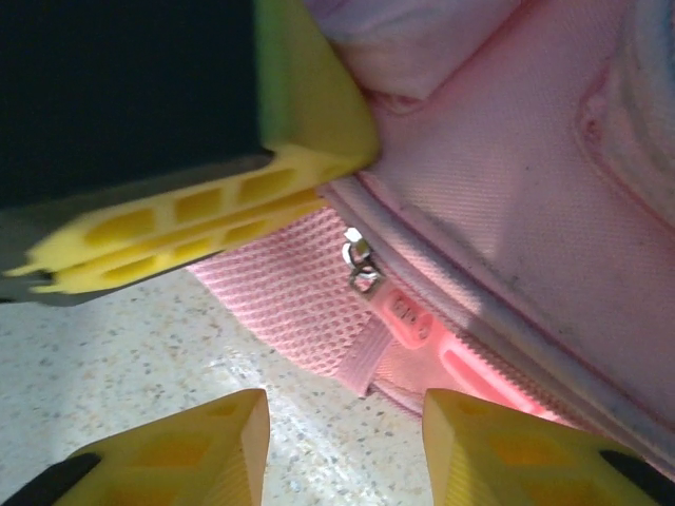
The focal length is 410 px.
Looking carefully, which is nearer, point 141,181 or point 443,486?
point 141,181

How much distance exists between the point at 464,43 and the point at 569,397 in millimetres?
73

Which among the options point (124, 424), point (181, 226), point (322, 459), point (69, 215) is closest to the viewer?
point (69, 215)

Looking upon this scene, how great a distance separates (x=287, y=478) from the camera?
173mm

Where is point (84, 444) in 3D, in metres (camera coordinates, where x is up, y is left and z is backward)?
(-0.093, 0.127, -0.204)

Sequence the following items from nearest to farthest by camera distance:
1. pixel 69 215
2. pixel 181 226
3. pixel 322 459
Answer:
pixel 69 215
pixel 181 226
pixel 322 459

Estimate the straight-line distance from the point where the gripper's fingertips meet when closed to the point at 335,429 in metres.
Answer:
0.09

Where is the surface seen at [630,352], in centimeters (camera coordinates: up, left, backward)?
(-1.7, -5.3, -7.4)

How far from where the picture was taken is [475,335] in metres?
0.08

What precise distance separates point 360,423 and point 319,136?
134 millimetres

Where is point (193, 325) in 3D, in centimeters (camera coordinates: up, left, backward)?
(-3.2, 6.9, -19.7)

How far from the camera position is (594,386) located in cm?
7.6

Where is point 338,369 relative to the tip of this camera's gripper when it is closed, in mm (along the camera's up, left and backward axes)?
(1, 2, -31)

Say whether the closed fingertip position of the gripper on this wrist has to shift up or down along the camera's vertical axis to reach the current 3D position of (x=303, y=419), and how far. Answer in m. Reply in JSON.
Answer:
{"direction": "down", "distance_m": 0.034}

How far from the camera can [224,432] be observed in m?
0.07

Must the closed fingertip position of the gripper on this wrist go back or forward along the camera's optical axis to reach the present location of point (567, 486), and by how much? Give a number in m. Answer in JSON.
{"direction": "back", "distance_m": 0.035}

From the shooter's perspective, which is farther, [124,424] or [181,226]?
[124,424]

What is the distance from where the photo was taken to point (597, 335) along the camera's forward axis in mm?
76

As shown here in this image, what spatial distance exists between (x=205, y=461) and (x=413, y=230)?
0.06 meters

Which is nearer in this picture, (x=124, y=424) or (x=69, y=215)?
(x=69, y=215)

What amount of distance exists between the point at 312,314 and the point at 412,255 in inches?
1.94

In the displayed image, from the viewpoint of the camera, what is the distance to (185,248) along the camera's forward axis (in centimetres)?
8.4

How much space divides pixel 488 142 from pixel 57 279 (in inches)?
3.24

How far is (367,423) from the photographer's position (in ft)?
0.55

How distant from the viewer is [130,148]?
0.161 ft

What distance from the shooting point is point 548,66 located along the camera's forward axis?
0.08 m

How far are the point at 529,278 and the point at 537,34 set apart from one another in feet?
0.16
